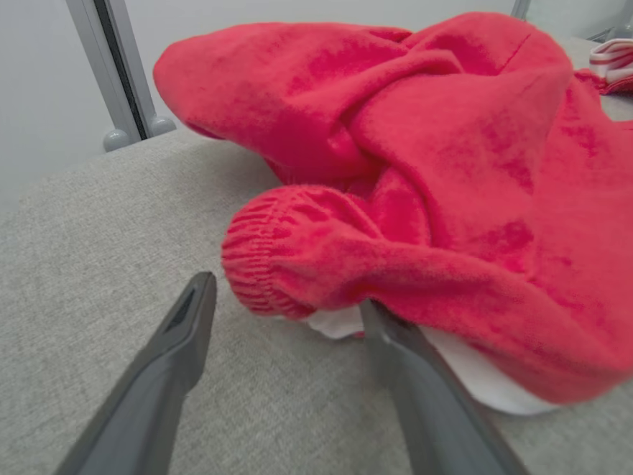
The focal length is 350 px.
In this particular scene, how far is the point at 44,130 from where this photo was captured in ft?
1.513

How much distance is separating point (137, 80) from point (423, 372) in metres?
0.574

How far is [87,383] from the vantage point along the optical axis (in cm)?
11.0

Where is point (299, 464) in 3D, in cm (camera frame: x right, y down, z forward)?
(-0.5, 6.3, 9.4)

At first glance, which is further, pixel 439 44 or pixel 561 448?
pixel 439 44

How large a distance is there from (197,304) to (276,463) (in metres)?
0.051

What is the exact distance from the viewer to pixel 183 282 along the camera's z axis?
0.142 metres

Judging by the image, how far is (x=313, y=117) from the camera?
118 mm

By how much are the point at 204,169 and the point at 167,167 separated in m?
0.027

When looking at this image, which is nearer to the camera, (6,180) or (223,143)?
(223,143)

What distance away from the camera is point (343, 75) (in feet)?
0.447

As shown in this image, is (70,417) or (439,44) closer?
(70,417)

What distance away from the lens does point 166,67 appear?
16.7 centimetres

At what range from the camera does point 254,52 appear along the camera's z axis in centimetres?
13.4

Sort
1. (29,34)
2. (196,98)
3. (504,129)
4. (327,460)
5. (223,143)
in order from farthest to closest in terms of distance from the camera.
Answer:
(29,34) → (223,143) → (196,98) → (504,129) → (327,460)

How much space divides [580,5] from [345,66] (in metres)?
1.322

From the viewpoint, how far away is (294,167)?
138 millimetres

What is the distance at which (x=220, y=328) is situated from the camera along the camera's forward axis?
0.125 metres

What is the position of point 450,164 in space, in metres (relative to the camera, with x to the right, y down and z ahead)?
(0.042, -0.023, 0.113)

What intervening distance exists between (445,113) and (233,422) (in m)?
0.118

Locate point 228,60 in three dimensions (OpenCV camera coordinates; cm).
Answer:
(-3.4, -6.8, 13.8)

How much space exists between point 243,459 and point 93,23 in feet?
1.800

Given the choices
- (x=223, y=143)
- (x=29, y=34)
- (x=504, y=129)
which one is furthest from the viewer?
(x=29, y=34)
